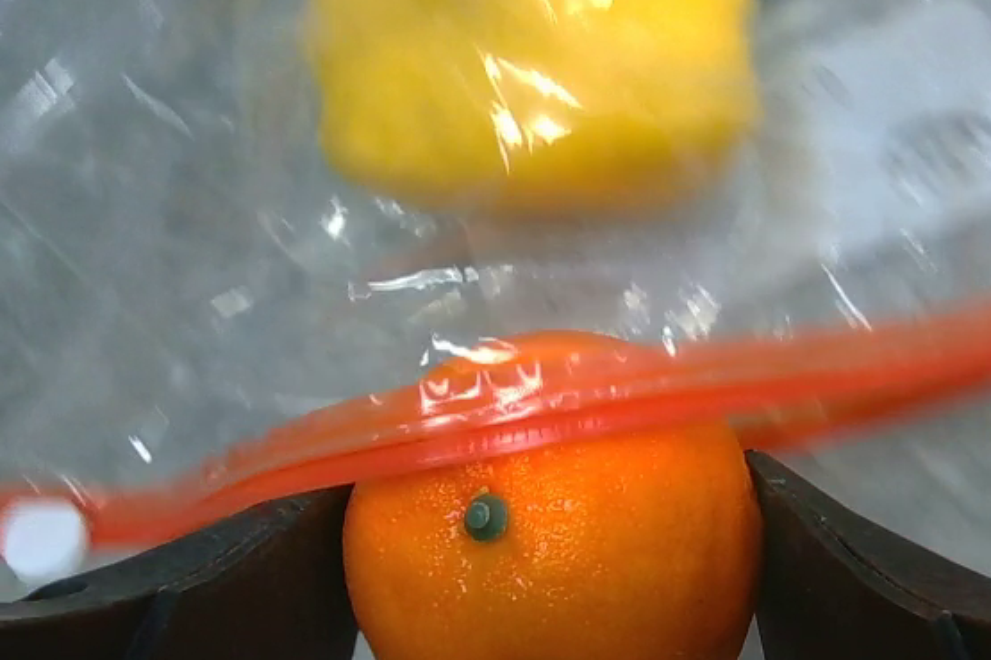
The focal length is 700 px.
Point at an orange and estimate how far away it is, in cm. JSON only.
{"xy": [554, 598], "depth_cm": 10.2}
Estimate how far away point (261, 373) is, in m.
0.184
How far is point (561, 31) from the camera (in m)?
0.145
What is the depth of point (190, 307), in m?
0.187
